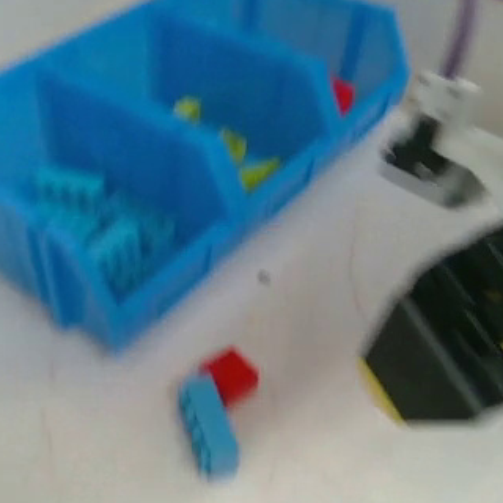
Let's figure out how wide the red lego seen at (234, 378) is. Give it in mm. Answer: 29
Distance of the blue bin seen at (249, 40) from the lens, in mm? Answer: 570
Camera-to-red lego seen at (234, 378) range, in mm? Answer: 442
